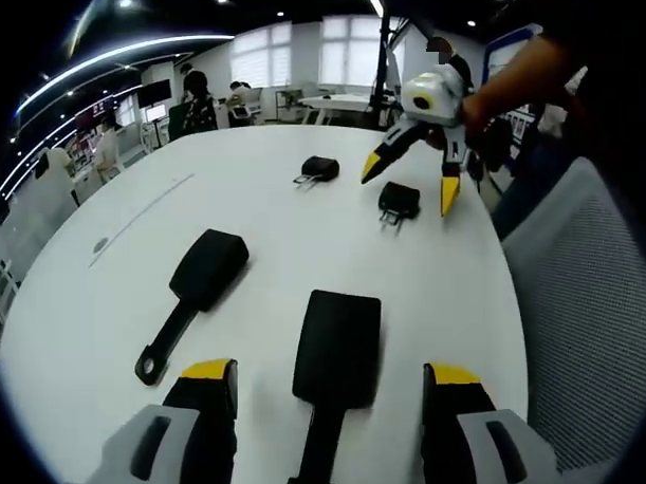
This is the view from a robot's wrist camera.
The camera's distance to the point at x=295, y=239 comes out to 24 centimeters.
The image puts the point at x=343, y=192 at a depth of 32 centimeters.
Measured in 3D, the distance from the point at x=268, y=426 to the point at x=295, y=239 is 18 centimeters.
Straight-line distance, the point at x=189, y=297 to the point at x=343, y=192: 24 centimeters.
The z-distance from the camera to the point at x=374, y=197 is 31 centimeters.
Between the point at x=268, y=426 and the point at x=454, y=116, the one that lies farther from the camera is the point at x=454, y=116.
